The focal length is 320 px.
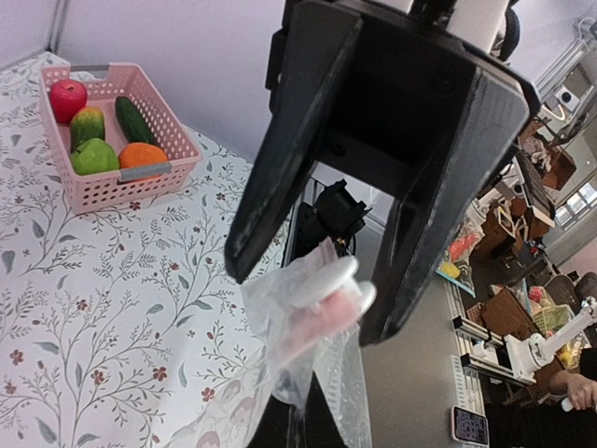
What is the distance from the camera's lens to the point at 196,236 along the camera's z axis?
476 millimetres

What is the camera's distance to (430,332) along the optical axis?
65.1 centimetres

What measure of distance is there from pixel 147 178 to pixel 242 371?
0.972 ft

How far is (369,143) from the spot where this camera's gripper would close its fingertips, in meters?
0.091

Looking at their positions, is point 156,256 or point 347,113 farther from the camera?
point 156,256

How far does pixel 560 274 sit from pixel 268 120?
67.97 inches

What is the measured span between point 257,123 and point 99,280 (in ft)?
1.565

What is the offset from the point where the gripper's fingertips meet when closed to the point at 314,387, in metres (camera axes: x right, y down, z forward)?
(0.005, -0.006, -0.015)

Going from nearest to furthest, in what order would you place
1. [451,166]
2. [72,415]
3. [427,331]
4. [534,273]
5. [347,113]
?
[451,166]
[347,113]
[72,415]
[427,331]
[534,273]

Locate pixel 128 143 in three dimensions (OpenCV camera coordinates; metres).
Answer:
(-0.298, -0.136, 0.503)

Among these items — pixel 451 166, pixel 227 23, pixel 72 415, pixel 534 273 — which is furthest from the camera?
pixel 534 273

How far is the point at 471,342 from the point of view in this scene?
2.382 ft

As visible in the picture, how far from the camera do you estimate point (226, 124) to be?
2.275 feet

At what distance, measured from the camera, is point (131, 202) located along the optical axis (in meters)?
0.443

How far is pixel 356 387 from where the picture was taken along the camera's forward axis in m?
0.449

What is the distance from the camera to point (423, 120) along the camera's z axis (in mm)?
105

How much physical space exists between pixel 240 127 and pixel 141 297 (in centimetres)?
45.8

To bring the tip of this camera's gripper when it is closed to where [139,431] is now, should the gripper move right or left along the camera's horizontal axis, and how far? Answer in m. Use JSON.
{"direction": "left", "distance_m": 0.166}

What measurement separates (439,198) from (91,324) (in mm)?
379

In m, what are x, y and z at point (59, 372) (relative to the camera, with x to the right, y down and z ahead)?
(-0.251, 0.163, 0.247)

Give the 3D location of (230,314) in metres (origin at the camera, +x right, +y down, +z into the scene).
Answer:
(-0.090, 0.131, 0.424)

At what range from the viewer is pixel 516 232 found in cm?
358.5

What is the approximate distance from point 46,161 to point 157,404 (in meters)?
0.387

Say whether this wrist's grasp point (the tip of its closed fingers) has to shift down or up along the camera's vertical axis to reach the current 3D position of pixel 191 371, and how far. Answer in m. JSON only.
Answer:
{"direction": "down", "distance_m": 0.131}

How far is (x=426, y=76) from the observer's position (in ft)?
0.282

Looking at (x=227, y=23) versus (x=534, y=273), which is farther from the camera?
(x=534, y=273)

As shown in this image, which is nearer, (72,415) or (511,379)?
(72,415)
